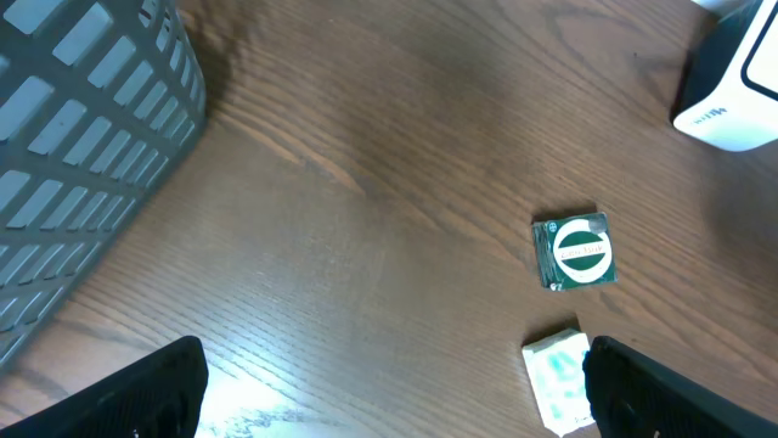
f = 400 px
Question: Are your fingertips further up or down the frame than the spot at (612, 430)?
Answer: up

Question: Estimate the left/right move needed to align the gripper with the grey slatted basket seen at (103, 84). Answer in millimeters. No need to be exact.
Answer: left: 127

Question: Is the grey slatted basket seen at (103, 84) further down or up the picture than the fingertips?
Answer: up

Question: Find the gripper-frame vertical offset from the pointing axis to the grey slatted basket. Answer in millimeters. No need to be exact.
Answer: up: 50

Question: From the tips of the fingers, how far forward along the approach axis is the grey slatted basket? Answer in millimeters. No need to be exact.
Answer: 111

